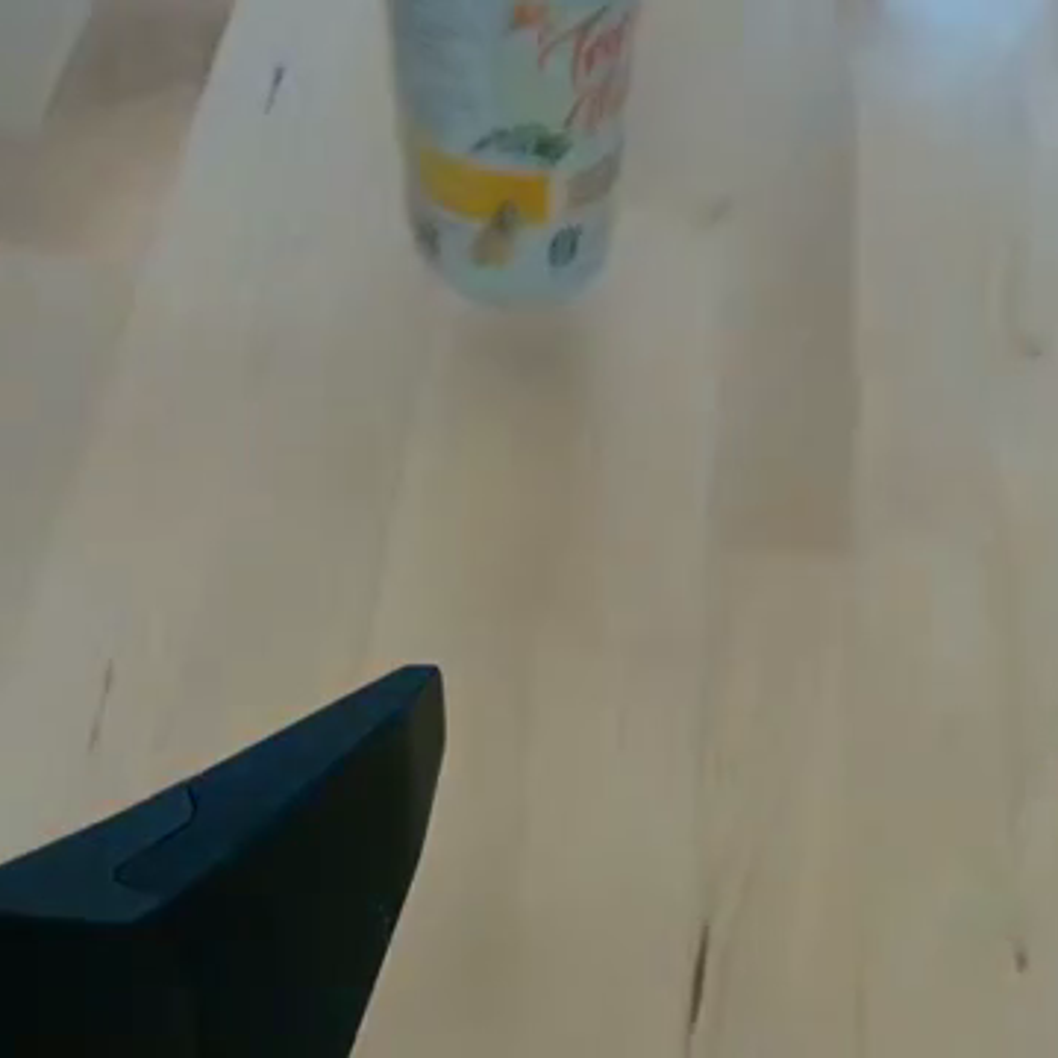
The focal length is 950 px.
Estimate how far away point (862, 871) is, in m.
0.26
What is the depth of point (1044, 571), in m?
0.30
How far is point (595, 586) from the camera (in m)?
0.28
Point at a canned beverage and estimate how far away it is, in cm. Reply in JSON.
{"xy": [509, 63], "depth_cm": 21.3}
